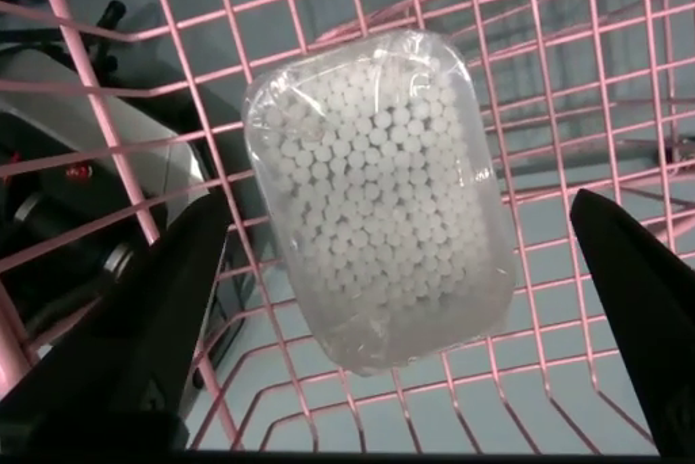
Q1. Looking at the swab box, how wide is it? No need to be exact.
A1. 6 centimeters.

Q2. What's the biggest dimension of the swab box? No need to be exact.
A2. 9 centimeters.

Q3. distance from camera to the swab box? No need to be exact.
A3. 12 centimeters.

